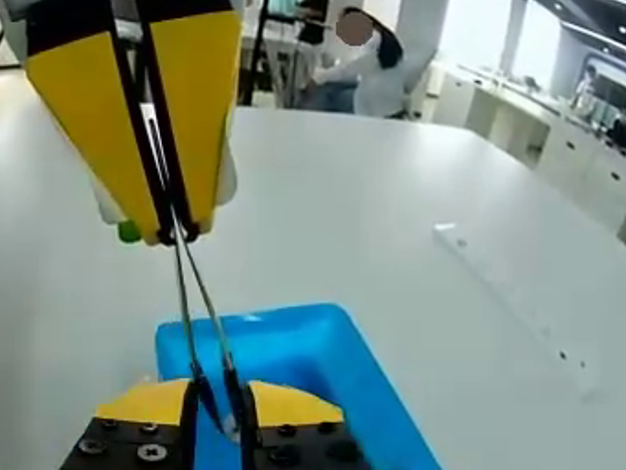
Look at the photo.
Query: Next: depth of the surface at x=357, y=333 minus depth of the surface at x=325, y=467. Report lengths in metres. No need to be exact. Use a full sentence.
Result: The front-to-back separation from the surface at x=325, y=467 back to the surface at x=357, y=333 is 0.17 metres.
Query: depth check: the surface at x=491, y=226 vs the surface at x=316, y=254, which is farther
Use a full sentence.
Result: Between the surface at x=316, y=254 and the surface at x=491, y=226, the one that lies farther from the camera is the surface at x=491, y=226.
Query: Estimate how far from the lens the surface at x=458, y=44 is. Report lengths in metres. No need to be exact. Use a full sentence.
Result: The surface at x=458, y=44 has a depth from the camera of 4.25 metres.
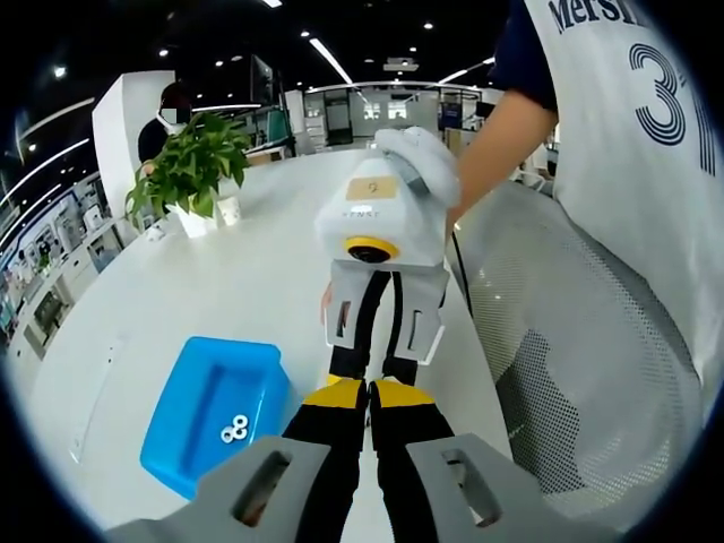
Query: depth check: the surface at x=441, y=103 vs the surface at x=420, y=332, which is farther
Use a full sentence.
Result: Between the surface at x=420, y=332 and the surface at x=441, y=103, the one that lies farther from the camera is the surface at x=441, y=103.
Query: Estimate how far from the lens the surface at x=326, y=145 is. Report lengths in metres. No need to be exact. Use a full sentence.
Result: The surface at x=326, y=145 has a depth from the camera of 5.33 metres.
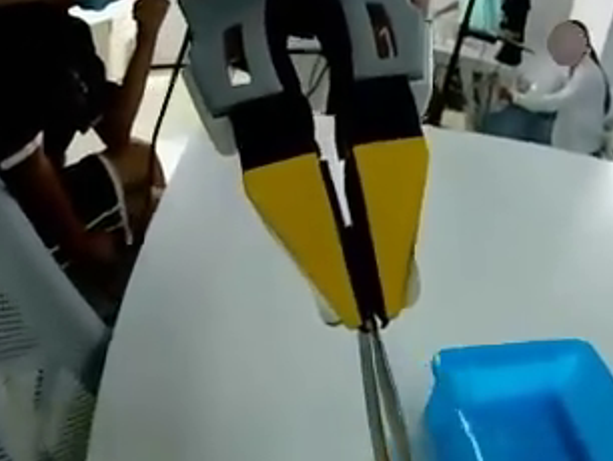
Query: depth check: the surface at x=423, y=269 vs the surface at x=563, y=115, which is farther
Use a full sentence.
Result: Between the surface at x=563, y=115 and the surface at x=423, y=269, the one that lies farther from the camera is the surface at x=563, y=115.
Query: Estimate how far from the lens the surface at x=517, y=235 is. Report lengths in metres. No need to be exact. Use a full sentence.
Result: The surface at x=517, y=235 has a depth from the camera of 0.44 metres.
